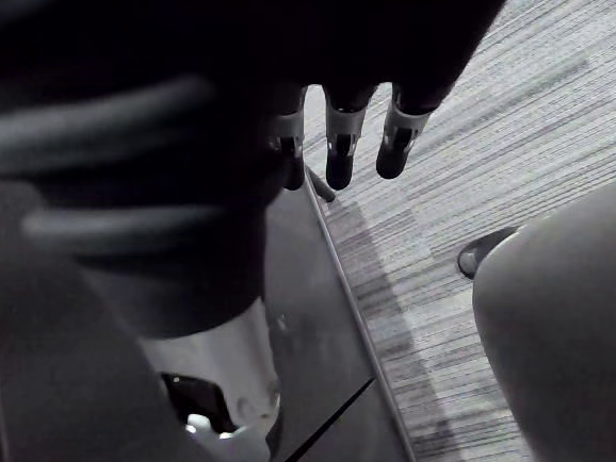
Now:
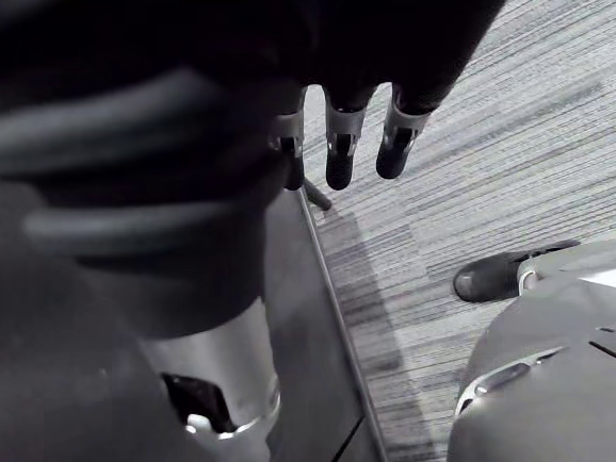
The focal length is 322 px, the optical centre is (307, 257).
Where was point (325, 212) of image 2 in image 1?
[329, 204]
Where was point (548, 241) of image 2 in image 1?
[547, 213]
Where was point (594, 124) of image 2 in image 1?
[583, 98]
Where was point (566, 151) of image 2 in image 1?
[558, 127]
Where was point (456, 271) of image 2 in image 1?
[460, 250]
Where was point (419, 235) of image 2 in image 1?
[421, 218]
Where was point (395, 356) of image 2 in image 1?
[406, 337]
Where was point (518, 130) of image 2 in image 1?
[510, 111]
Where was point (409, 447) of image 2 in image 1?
[425, 427]
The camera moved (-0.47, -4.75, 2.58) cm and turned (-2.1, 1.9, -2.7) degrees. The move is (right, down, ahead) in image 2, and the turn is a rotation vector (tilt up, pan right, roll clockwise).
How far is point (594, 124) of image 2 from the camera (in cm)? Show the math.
In image 1: (583, 98)
Lens distortion: small
Without the rotation = (583, 98) rotated by (2.1, -1.9, 2.7) degrees = (577, 101)
Disparity in y = 101 - 124 = -23 px
Pixels from centre = 101 - 257 = -156 px
Depth = (focal length · move down - pixels from centre · move ahead) / disparity = (322 · (-4.75) - (-156) · 2.58) / (-23) = (-1529.5 - (-402.48)) / (-23) = -1127.02 / (-23) = 49.0 cm
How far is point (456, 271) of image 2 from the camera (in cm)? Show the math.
In image 1: (460, 250)
Lens distortion: small
Without the rotation = (460, 250) rotated by (2.1, -1.9, 2.7) degrees = (448, 245)
Disparity in y = 245 - 271 = -26 px
Pixels from centre = 245 - 257 = -12 px
Depth = (focal length · move down - pixels from centre · move ahead) / disparity = (322 · (-4.75) - (-12) · 2.58) / (-26) = (-1529.5 - (-30.96)) / (-26) = -1498.54 / (-26) = 57.6 cm
